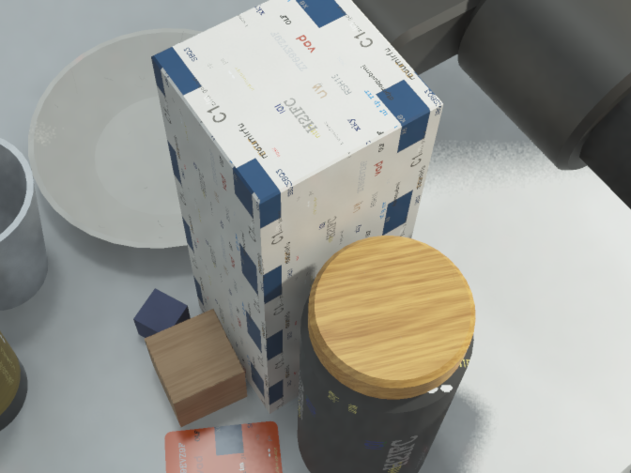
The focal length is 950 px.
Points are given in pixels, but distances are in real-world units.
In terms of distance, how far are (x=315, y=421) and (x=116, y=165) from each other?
0.704 feet

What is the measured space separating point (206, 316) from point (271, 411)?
5.7cm

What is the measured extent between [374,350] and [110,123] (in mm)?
276

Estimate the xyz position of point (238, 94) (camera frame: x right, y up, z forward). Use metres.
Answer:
(-0.024, 0.045, 0.303)

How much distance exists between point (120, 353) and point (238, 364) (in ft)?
0.238

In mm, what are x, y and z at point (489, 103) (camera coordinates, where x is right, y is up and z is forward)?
(101, 77, 551)

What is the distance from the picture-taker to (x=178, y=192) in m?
0.383

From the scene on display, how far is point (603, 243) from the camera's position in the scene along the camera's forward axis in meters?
0.508

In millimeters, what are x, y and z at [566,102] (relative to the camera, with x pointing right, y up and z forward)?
(89, 48, 340)

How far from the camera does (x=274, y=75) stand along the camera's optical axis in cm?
30.7

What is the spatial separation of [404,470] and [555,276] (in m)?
0.152

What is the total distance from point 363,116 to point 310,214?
0.036 metres

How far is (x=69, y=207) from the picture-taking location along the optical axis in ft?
1.590

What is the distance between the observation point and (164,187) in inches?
20.21

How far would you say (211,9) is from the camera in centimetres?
58.0

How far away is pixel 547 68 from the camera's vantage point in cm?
34.2

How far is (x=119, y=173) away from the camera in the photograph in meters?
0.517

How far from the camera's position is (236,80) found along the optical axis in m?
0.306
